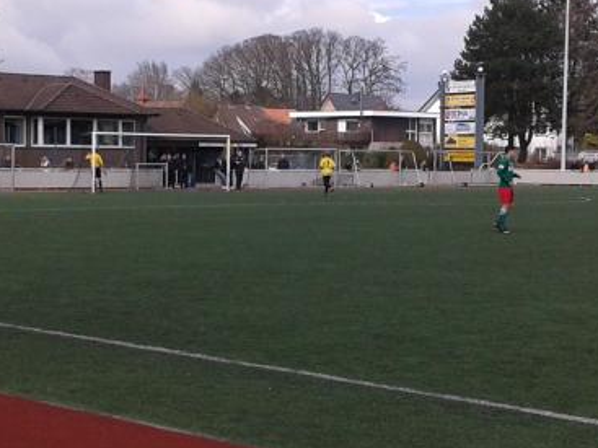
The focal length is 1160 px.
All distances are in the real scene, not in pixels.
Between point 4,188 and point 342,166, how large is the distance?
23.5m

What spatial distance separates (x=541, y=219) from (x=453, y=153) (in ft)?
109

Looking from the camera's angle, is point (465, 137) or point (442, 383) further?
point (465, 137)

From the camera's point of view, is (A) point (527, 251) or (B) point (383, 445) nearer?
(B) point (383, 445)

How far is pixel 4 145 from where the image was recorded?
4945cm

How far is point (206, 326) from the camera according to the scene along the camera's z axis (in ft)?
41.0

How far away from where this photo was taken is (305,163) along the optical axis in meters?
61.8

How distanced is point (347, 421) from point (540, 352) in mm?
3233

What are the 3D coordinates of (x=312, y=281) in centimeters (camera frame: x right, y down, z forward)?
(19, 82, 1658)

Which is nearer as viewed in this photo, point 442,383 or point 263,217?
point 442,383

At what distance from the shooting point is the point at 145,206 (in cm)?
3735

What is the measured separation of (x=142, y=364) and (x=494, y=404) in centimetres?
333

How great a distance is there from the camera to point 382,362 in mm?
10550

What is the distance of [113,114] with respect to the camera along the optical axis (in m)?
61.9

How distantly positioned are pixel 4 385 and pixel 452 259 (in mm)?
11463

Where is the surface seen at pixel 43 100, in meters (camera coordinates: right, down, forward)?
(-13.28, -6.43, 60.10)

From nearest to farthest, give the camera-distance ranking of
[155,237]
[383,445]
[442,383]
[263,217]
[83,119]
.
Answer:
1. [383,445]
2. [442,383]
3. [155,237]
4. [263,217]
5. [83,119]

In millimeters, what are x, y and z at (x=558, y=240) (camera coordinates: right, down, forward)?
(5450, 343, 24334)

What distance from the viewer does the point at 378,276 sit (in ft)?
56.5

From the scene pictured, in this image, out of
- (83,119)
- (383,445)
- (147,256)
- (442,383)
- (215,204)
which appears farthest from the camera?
(83,119)

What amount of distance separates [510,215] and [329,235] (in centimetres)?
935

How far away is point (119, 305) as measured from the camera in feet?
46.2

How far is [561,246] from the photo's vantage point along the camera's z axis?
74.7 feet
